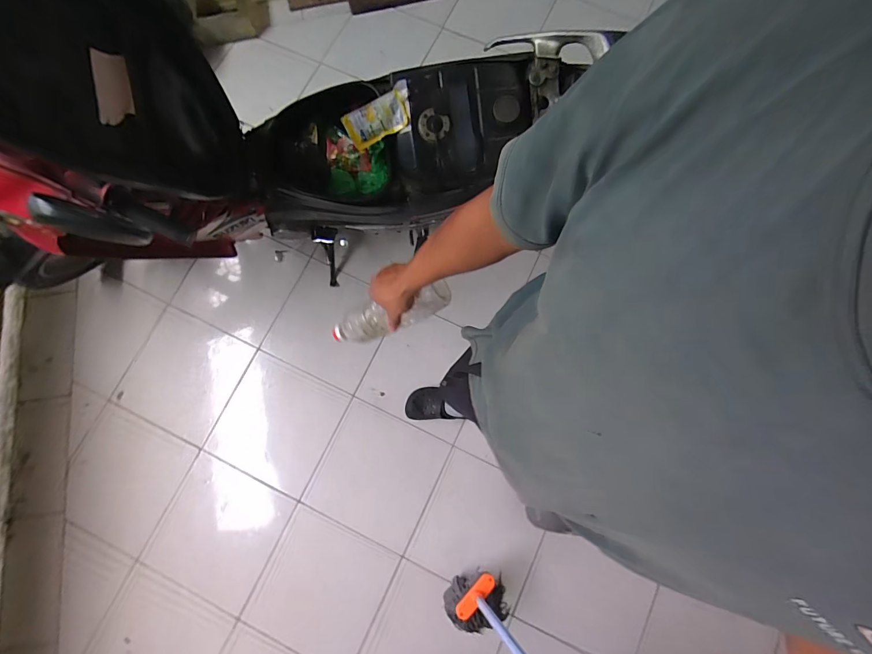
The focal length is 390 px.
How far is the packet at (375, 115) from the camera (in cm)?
87.0
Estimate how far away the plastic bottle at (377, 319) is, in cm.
77.2
